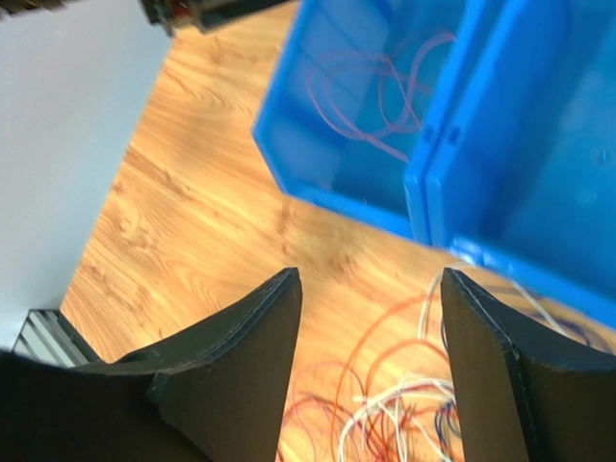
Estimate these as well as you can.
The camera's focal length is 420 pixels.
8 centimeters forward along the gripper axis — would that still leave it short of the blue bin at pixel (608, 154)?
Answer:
Yes
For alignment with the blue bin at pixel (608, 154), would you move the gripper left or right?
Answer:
For alignment with the blue bin at pixel (608, 154), the direction of travel is right.
